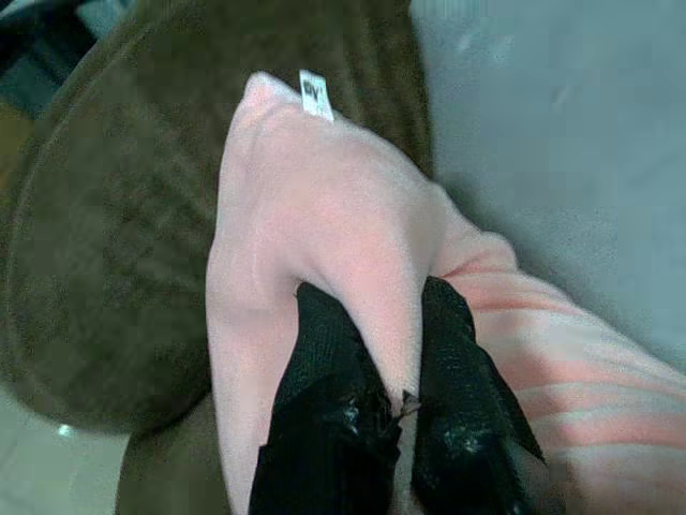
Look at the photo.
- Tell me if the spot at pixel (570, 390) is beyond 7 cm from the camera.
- Yes
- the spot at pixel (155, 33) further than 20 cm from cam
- Yes
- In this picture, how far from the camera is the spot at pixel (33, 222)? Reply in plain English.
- Close to 43.6 cm.
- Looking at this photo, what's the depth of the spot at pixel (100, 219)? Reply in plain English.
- Somewhere near 44.8 cm.
